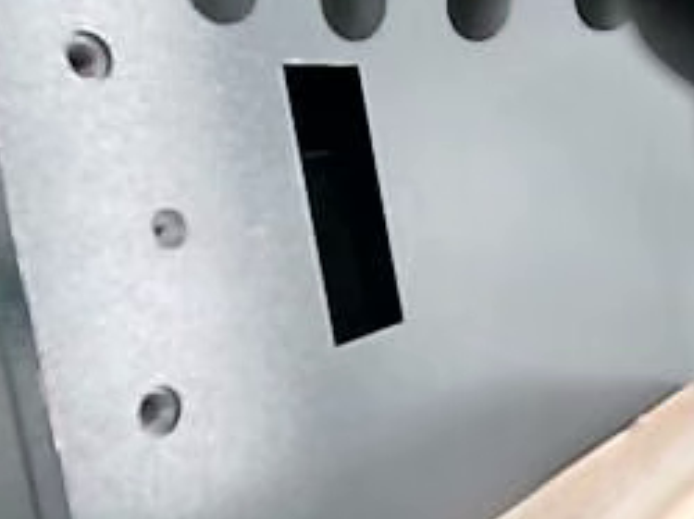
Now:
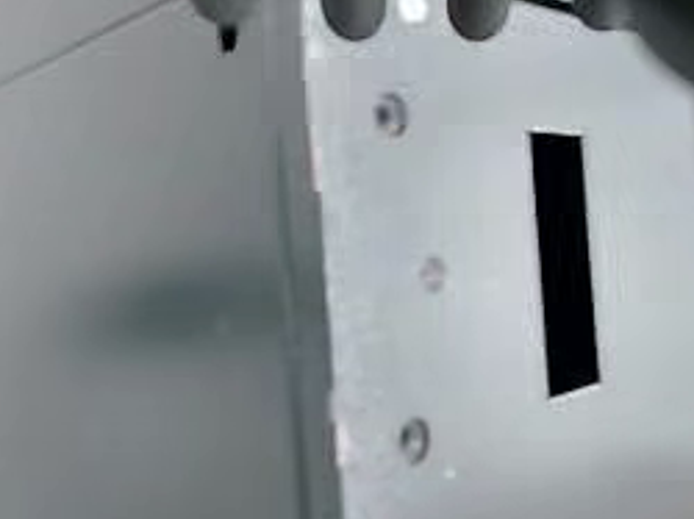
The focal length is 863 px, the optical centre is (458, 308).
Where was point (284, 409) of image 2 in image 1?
[1, 393]
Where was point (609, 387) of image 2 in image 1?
[413, 325]
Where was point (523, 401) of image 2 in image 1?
[302, 352]
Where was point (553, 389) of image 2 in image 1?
[341, 336]
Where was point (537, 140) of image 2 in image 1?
[295, 72]
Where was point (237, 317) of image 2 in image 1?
out of view
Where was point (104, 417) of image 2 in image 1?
out of view
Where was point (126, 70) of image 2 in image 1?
out of view
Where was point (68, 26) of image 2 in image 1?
out of view
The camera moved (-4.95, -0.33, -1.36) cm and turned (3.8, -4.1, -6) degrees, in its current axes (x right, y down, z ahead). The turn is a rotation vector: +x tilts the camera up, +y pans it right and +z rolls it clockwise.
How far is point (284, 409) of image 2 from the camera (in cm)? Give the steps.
Match in image 1: (1, 393)
Lens distortion: small
Without the rotation = (1, 393) rotated by (-3.8, 4.1, 6) degrees = (65, 403)
Disparity in x = 65 - 284 = -219 px
Pixels from centre = 65 - 458 = -393 px
Depth = (focal length * move right - pixels from centre * move ahead) / disparity = (863 * (-4.95) - (-393) * (-1.36)) / (-219) = (-4271.85 - 534.48) / (-219) = -4806.33 / (-219) = 21.9 cm
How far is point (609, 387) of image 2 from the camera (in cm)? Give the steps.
Match in image 1: (413, 325)
Lens distortion: small
Without the rotation = (413, 325) rotated by (-3.8, 4.1, 6) degrees = (470, 381)
Disparity in x = 470 - 609 = -139 px
Pixels from centre = 470 - 458 = 12 px
Depth = (focal length * move right - pixels from centre * move ahead) / disparity = (863 * (-4.95) - 12 * (-1.36)) / (-139) = (-4271.85 - (-16.32)) / (-139) = -4255.53 / (-139) = 30.6 cm
